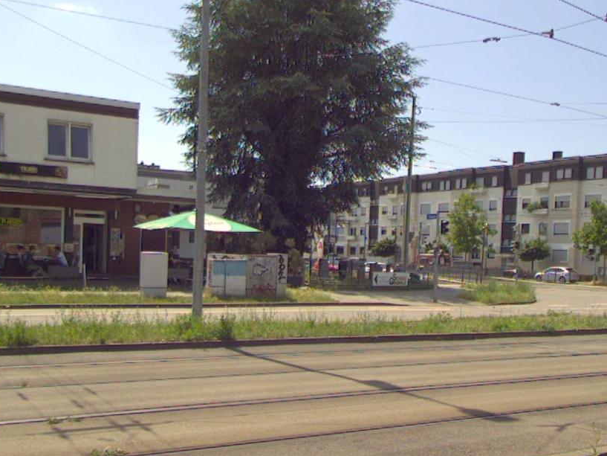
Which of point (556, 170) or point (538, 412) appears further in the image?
point (556, 170)

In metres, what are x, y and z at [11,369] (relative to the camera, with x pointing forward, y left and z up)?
(8.17, 3.37, -1.55)

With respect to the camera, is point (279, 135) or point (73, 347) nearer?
point (73, 347)

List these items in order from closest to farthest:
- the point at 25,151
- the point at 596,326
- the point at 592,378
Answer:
the point at 592,378 < the point at 596,326 < the point at 25,151

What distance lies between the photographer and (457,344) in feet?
40.4

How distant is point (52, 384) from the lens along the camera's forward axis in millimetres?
7378

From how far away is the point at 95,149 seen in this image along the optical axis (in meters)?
28.2

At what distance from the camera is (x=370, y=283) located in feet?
105

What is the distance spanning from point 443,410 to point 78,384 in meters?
3.76

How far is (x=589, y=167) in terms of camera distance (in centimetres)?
7796

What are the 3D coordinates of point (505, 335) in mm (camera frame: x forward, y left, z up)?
(14376, -3929, -2016)

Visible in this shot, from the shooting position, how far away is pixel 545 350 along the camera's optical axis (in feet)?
39.9

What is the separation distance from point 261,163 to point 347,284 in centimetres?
1154

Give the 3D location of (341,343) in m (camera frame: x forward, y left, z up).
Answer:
(11.93, -0.61, -1.82)

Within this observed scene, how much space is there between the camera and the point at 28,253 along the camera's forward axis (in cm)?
2732

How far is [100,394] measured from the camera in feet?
22.9

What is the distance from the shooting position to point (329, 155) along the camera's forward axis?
39.6 meters

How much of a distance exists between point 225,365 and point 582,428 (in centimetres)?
440

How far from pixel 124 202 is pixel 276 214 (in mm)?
8111

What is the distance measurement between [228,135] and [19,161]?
41.9 ft

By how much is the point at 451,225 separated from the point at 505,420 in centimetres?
7496

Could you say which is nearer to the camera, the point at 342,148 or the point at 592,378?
the point at 592,378

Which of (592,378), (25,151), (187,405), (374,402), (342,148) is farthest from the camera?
(342,148)
